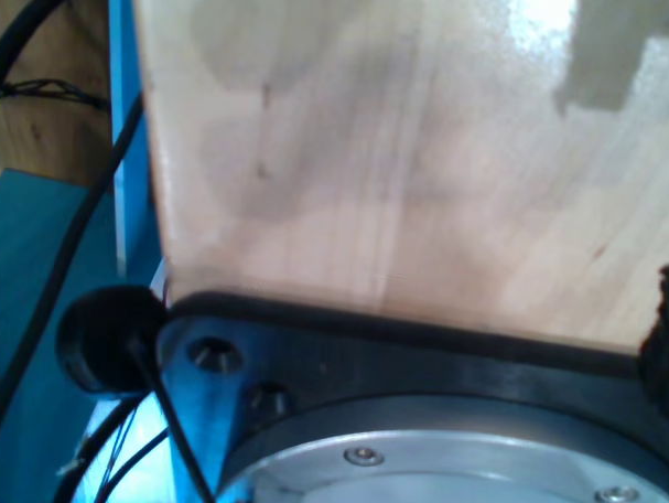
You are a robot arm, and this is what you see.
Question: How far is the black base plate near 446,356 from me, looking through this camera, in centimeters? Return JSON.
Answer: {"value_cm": 13.1}

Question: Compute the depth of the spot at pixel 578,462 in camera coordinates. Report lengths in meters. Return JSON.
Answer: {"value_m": 0.134}

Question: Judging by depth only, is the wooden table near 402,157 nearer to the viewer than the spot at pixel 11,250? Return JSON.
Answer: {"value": true}

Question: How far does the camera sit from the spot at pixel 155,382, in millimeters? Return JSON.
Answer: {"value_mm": 145}

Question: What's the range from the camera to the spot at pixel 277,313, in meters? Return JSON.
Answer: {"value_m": 0.132}

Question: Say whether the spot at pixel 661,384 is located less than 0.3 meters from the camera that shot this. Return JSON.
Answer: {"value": true}

